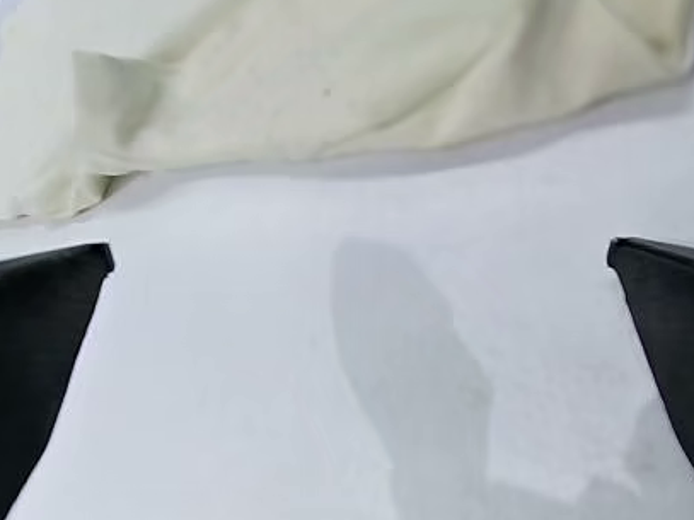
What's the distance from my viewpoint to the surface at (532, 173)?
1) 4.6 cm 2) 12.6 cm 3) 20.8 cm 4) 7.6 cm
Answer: 2
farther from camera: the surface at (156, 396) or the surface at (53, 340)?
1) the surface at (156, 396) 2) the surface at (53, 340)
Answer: 1
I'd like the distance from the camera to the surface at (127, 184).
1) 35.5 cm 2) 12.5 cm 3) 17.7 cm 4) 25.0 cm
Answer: 4
